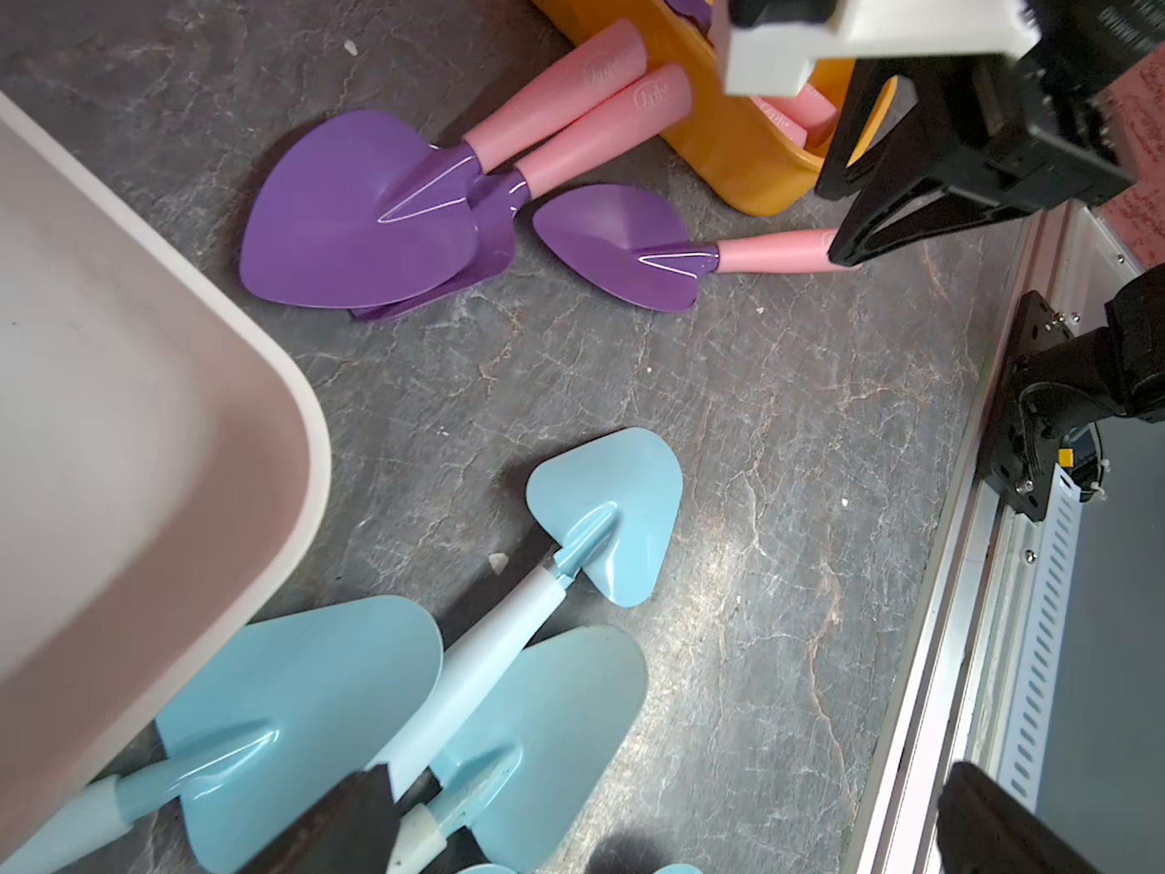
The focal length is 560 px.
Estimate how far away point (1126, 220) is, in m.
0.623
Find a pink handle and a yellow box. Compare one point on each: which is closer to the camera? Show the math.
Pink handle: at (603, 66), depth ~ 27.6 cm
Yellow box: at (726, 139), depth ~ 31.8 cm
Compare the depths: 27.6 < 31.8
Answer: pink handle
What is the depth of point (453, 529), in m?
0.244
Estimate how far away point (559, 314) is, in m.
0.291
